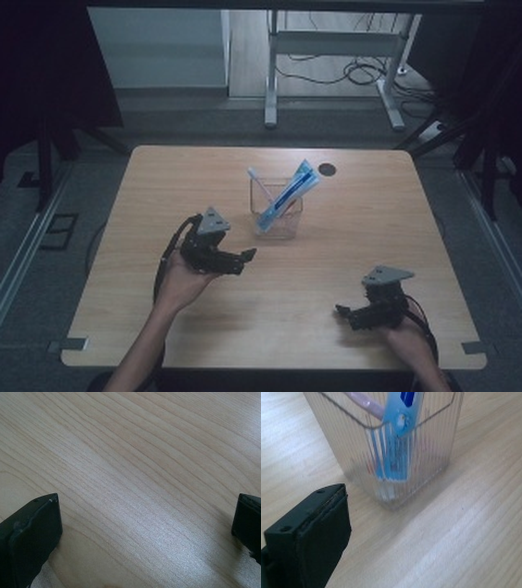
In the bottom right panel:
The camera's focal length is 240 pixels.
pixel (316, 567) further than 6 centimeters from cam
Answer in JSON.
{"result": true}
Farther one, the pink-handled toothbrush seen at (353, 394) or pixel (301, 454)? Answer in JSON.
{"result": "pixel (301, 454)"}
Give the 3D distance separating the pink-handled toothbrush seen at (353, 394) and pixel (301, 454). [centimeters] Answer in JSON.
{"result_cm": 12.9}
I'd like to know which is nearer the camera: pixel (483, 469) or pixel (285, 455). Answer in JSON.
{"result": "pixel (483, 469)"}
